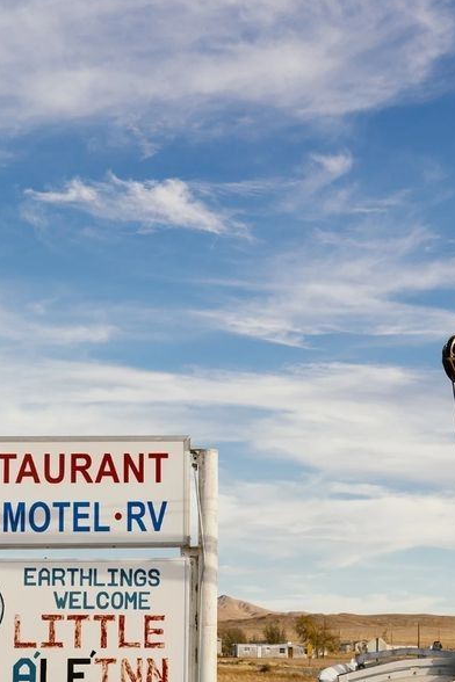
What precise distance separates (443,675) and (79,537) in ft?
15.4

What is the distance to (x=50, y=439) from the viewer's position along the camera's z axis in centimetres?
1543

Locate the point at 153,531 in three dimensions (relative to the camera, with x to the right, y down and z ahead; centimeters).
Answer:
(-85, 220, 1532)

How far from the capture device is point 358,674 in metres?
16.3

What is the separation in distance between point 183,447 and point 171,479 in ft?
1.33

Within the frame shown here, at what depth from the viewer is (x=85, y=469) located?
50.6 ft

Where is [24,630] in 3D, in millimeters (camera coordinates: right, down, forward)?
(-2296, 3290, 15158)

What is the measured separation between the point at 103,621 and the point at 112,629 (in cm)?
13

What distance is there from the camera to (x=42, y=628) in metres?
15.2

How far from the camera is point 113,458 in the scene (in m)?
15.5

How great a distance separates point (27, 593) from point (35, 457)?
154cm

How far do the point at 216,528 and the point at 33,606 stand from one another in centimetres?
226

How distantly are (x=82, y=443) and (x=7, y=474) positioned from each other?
93cm

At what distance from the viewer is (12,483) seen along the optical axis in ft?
50.4

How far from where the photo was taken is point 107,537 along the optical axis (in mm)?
15279

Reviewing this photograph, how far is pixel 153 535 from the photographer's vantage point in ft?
50.2

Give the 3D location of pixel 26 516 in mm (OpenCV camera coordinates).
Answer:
(-2314, 2027, 15343)

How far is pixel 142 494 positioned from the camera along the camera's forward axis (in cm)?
1536
